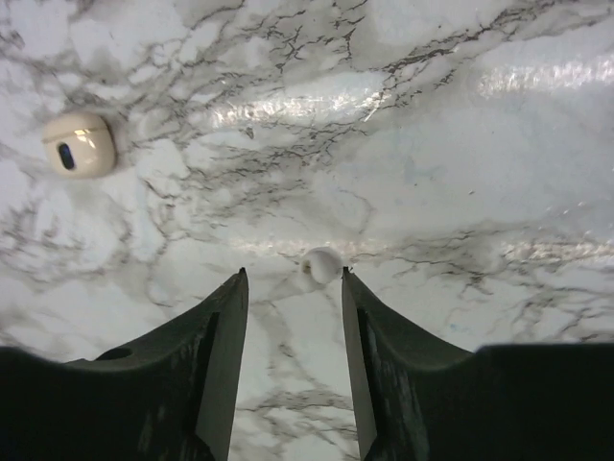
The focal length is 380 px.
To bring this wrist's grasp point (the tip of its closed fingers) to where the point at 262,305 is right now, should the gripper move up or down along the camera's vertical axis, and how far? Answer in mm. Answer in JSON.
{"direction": "down", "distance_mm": 32}

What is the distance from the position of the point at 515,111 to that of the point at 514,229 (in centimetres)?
5.9

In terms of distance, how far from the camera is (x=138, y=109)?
0.843 feet

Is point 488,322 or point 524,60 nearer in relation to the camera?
point 524,60

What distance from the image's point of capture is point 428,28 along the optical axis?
0.185 m

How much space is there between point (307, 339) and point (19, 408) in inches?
9.16

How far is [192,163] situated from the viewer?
0.254 metres

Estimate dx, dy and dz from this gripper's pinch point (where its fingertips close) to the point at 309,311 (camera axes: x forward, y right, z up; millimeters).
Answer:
(105, 6, -34)

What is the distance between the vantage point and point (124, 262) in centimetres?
30.2

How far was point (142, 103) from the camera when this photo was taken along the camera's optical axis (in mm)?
254

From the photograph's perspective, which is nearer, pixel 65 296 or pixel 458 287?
pixel 458 287

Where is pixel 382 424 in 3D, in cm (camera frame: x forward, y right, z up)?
(6.8, 1.3, -3.5)

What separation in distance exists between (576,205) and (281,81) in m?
0.169

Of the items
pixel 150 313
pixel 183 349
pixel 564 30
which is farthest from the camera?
pixel 150 313

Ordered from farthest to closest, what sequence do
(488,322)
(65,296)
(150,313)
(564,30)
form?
(65,296) > (150,313) > (488,322) > (564,30)

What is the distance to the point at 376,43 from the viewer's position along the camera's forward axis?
0.195m

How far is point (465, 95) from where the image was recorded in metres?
0.188

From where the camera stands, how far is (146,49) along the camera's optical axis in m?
0.242

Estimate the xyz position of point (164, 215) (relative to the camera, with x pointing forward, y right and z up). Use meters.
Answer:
(0.274, -0.106, 0.012)

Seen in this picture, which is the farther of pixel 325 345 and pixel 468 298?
pixel 325 345

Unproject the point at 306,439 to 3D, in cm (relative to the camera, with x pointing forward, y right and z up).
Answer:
(28.7, -0.2, -15.9)

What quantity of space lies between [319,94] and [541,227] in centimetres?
13.8

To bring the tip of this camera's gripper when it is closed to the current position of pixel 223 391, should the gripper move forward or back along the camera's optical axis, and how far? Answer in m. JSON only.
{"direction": "back", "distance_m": 0.046}

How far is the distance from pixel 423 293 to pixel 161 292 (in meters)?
0.199

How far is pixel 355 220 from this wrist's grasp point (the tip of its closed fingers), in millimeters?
88

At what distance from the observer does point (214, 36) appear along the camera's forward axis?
22.4 cm
